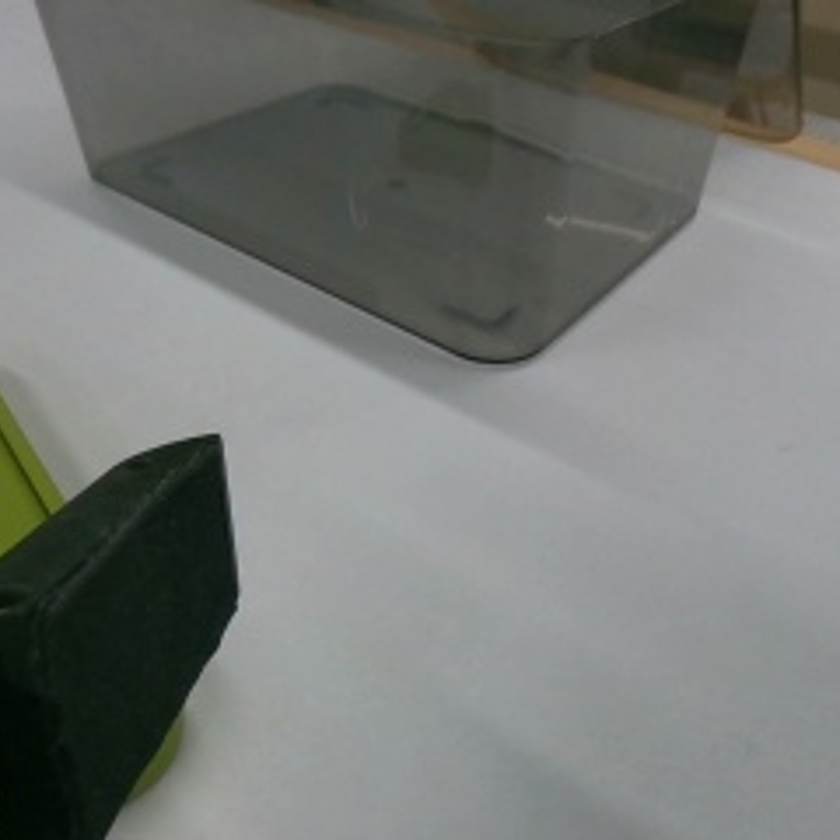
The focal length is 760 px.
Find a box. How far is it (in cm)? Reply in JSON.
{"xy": [442, 148], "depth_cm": 20.2}
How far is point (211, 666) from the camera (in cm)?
15.9
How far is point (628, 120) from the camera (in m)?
0.222
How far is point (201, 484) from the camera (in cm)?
8.6
